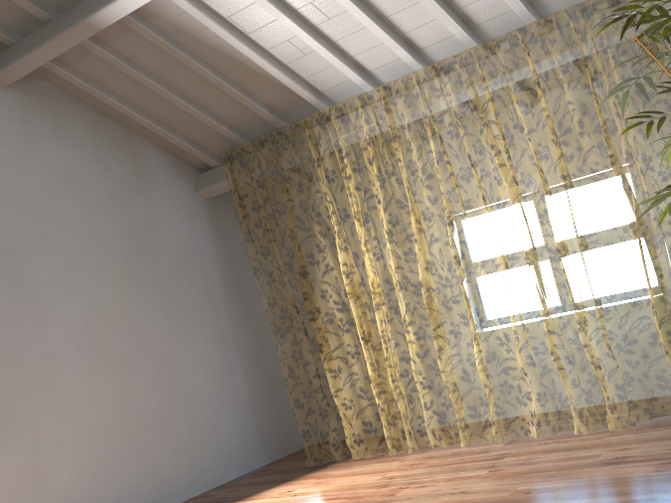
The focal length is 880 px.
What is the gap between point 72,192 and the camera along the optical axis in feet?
21.2

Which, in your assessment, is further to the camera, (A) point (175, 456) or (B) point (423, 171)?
(B) point (423, 171)

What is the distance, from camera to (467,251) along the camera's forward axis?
14819mm

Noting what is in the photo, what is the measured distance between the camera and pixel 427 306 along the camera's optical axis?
75.2ft

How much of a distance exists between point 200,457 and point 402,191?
31.1 feet

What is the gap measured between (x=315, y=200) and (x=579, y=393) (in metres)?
6.32

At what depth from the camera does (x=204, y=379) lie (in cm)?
708

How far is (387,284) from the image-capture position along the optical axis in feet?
52.7

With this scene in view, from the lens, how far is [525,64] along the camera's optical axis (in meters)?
13.3

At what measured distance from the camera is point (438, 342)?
22.6m

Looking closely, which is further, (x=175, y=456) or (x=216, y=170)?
(x=216, y=170)

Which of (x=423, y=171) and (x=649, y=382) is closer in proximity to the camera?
(x=649, y=382)

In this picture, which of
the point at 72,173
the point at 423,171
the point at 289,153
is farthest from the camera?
the point at 289,153

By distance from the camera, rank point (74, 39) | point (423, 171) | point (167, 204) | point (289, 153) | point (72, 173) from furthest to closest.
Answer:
point (289, 153), point (423, 171), point (167, 204), point (72, 173), point (74, 39)

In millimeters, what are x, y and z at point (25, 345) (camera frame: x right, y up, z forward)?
(-2063, -624, 5850)

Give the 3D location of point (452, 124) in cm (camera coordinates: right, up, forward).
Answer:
(197, 213, 1477)

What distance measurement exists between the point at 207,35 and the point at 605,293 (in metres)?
8.85

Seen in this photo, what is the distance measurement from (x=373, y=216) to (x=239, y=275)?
339 inches

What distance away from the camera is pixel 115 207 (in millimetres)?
6760

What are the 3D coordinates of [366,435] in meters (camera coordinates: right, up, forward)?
(0.57, -3.41, 16.41)

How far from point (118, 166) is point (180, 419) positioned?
202cm

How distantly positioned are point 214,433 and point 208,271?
1.34 m

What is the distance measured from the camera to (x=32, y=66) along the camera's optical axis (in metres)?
5.93
